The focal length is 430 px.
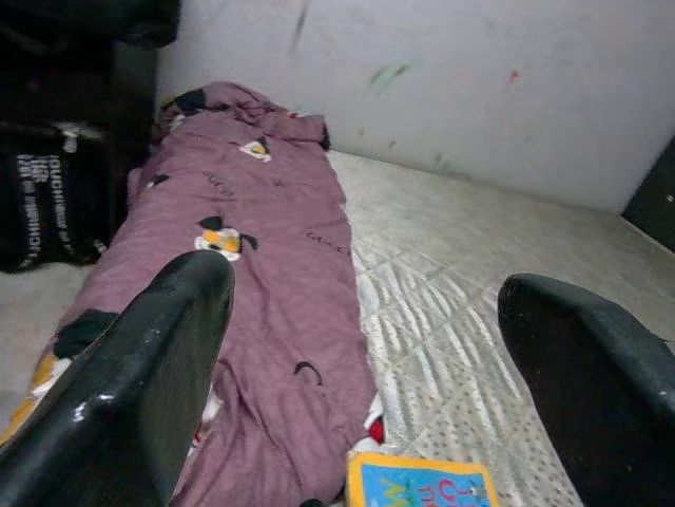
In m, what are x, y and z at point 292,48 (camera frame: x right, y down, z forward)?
(-0.144, -0.621, 1.293)

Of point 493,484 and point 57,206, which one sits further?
point 57,206

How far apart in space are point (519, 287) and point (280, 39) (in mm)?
1366

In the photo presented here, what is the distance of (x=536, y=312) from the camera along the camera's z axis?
8.7 cm

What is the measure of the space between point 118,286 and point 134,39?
0.597 m

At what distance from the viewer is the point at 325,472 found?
430 mm

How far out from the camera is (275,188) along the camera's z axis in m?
0.997

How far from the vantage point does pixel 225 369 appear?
0.457 m

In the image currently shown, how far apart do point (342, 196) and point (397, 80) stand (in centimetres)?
55.7

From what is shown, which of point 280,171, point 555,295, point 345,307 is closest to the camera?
point 555,295

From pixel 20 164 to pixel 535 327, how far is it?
4.018 ft

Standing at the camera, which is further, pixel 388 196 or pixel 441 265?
pixel 388 196

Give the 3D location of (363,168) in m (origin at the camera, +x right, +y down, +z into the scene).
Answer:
(0.074, -0.270, 1.369)

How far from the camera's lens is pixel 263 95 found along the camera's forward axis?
1.348 metres

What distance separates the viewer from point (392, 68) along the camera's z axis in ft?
4.462

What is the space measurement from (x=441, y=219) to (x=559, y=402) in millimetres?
1140

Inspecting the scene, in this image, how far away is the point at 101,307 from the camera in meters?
0.566

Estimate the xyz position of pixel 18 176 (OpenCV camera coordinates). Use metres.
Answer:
(-0.761, -0.181, 1.010)

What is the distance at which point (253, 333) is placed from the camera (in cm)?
58.6

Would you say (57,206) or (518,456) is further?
(57,206)

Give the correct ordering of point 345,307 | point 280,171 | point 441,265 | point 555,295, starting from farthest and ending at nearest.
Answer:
point 280,171, point 441,265, point 345,307, point 555,295

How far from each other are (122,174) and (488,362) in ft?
3.315

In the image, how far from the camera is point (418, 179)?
1.430 metres
